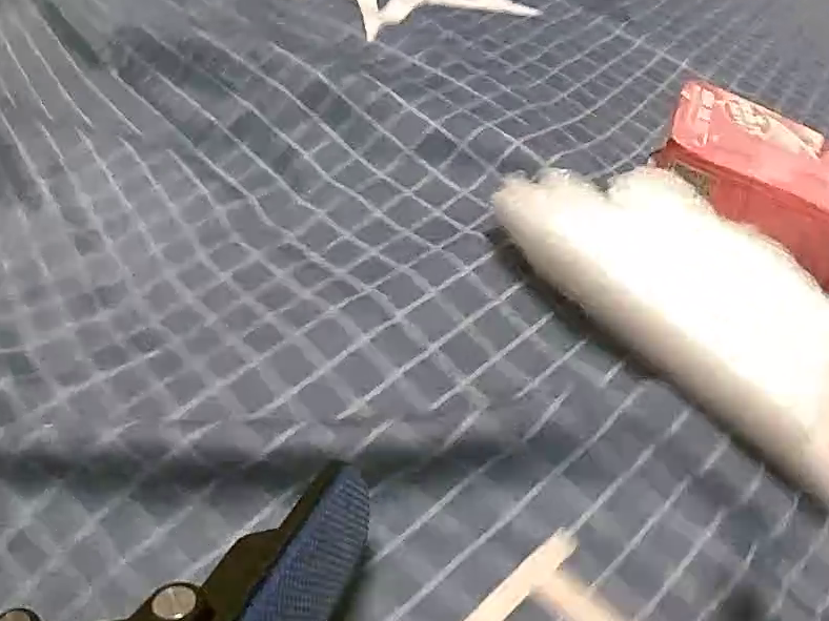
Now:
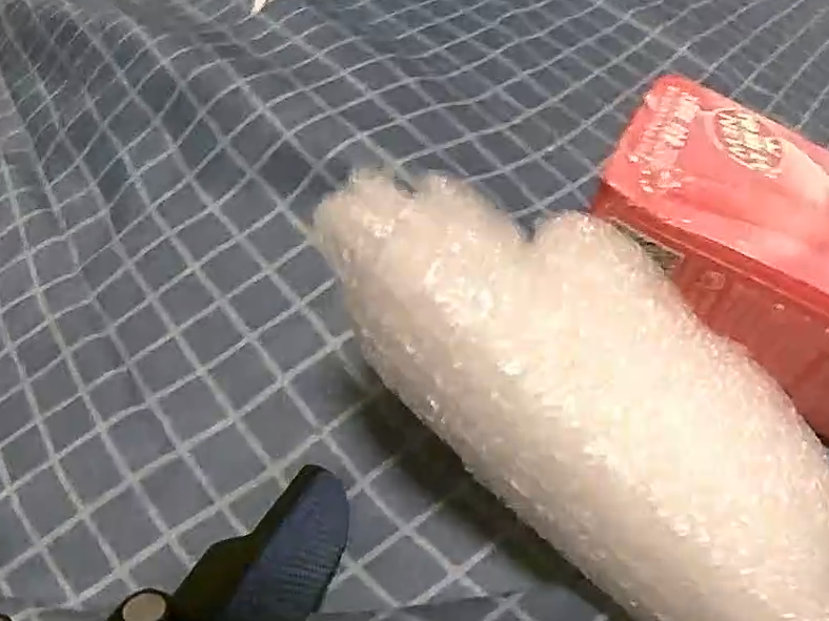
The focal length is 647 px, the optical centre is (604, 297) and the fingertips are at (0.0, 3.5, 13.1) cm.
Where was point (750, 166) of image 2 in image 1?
[751, 132]
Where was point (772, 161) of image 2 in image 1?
[763, 129]
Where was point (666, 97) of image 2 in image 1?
[694, 92]
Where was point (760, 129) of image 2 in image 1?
[753, 111]
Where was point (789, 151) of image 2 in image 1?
[773, 124]
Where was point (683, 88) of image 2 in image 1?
[702, 87]
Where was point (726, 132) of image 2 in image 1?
[733, 113]
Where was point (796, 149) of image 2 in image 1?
[778, 123]
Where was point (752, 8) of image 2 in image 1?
[730, 29]
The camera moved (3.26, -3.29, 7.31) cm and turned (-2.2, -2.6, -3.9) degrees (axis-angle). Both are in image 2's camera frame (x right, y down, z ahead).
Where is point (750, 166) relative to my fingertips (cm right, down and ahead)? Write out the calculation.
Same point in image 1: (751, 132)
Lens distortion: too large to triangulate
Estimated depth ≈ 13.7 cm
Right of the camera ≈ 3.2 cm
Down from the camera ≈ -2.9 cm
Offset = (right, down, depth) − fingertips = (3.2, -2.9, 13.7) − (0.0, 3.5, 13.1) = (3.2, -6.4, 0.6) cm
Would the fingertips close on that exact spot? no
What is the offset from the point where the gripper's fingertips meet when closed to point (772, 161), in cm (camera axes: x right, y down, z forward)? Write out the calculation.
Same point in image 1: (763, 129)
Lens distortion: too large to triangulate
Estimated depth ≈ 14.2 cm
Right of the camera ≈ 3.8 cm
Down from the camera ≈ -3.1 cm
Offset = (right, down, depth) − fingertips = (3.8, -3.1, 14.2) − (0.0, 3.5, 13.1) = (3.8, -6.6, 1.1) cm
Would the fingertips close on that exact spot? no
